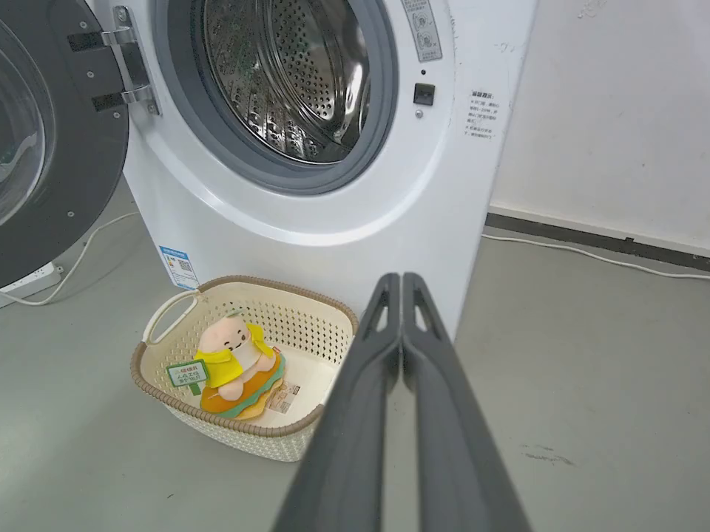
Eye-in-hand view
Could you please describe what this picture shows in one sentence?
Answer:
A gripper points towards a cream basket holding a colourful soft toy, which sits on a grey floor in front of a white front-loading washing machine with its door open.
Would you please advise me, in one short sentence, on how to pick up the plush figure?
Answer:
Grip it gently around its soft body and lift it straight up so it clears the rim around it.
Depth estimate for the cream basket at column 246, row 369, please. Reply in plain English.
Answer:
Looking through the camera, the cream basket at column 246, row 369 is about 575 millimeters away.
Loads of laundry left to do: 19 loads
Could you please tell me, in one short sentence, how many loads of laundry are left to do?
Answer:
There are 19 loads of laundry left to do.
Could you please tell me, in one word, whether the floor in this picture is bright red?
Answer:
Grey.
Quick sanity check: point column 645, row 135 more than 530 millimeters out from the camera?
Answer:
Yes.
